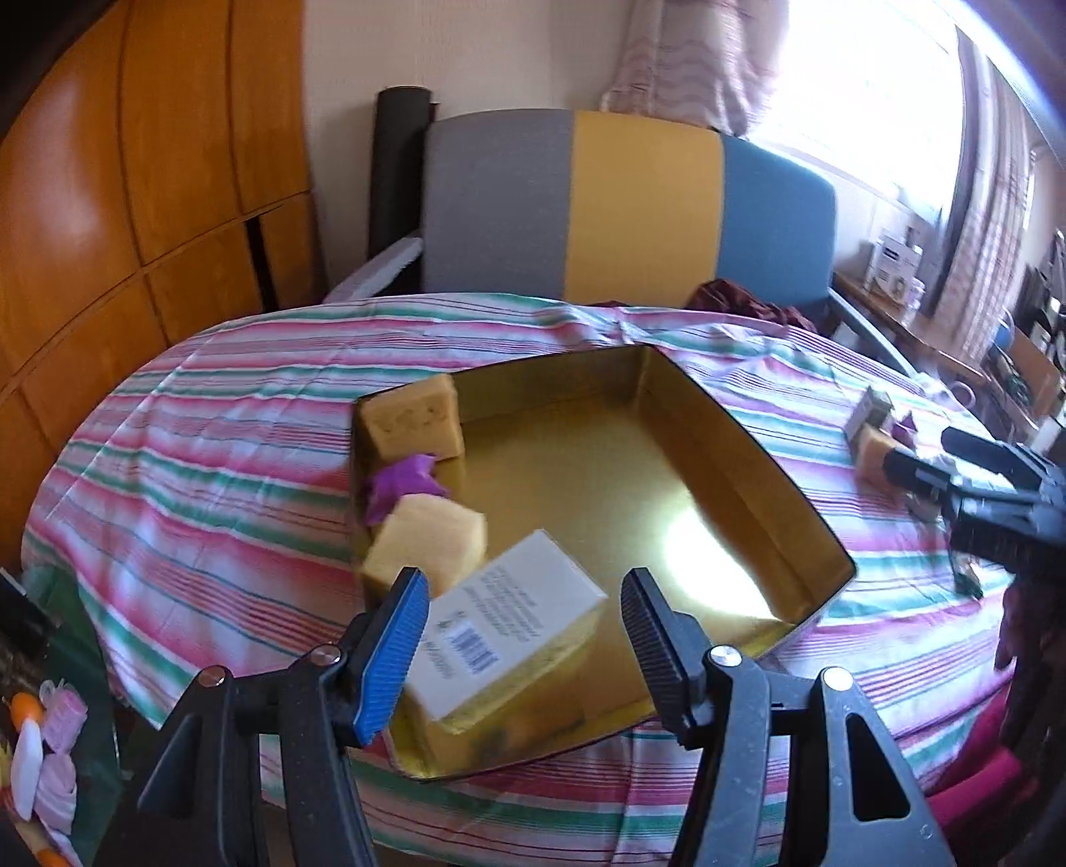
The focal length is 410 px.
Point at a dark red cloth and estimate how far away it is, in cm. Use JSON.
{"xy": [719, 296], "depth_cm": 67.4}
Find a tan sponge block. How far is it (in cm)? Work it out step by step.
Position in the image: (412, 419)
Opposite edges: (370, 434), (458, 412)
Span in pixels = sqrt((458 - 370)**2 + (434 - 412)**2) = 91 px
True span ~ 6.9 cm
Depth = focal length * true span / span in pixels = 410 * 6.9 / 91 = 31.1 cm
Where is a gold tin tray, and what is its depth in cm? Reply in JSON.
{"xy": [605, 449], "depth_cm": 33.5}
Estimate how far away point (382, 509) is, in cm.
25.6
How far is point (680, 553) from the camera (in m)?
0.264
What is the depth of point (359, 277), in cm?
71.7
